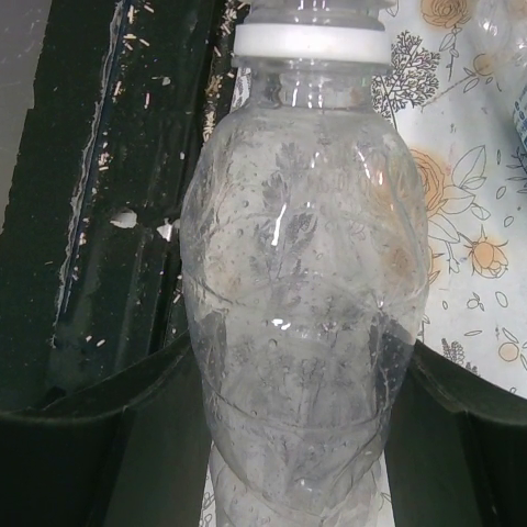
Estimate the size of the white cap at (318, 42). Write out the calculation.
Real size: about 3.0 cm
Endpoints: (235, 38), (390, 47)
Apparent size = sqrt((390 - 235)^2 + (47 - 38)^2) = 155 px
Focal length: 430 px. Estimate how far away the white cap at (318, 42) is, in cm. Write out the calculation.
Depth = focal length * real size / apparent size = 430 * 3.0 / 155 = 8.3 cm
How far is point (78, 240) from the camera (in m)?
0.265
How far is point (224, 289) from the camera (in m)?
0.081
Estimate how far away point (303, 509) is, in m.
0.092
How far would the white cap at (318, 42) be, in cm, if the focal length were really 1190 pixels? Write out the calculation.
Depth = focal length * real size / apparent size = 1190 * 3.0 / 155 = 23.0 cm
